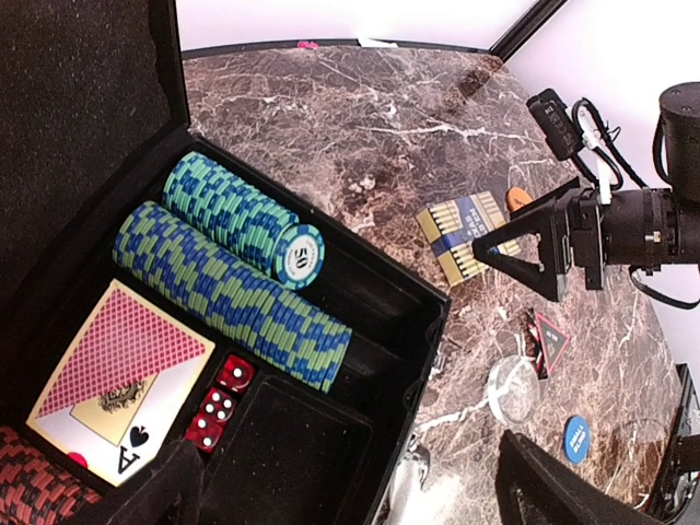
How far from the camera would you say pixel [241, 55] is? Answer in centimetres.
30.2 centimetres.
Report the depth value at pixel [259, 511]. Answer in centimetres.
17.2 centimetres.
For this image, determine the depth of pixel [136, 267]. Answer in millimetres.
170 millimetres.
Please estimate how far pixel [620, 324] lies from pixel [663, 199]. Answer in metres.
0.298 metres.
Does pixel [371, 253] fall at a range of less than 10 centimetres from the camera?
No.
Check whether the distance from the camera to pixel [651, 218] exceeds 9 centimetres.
Yes.
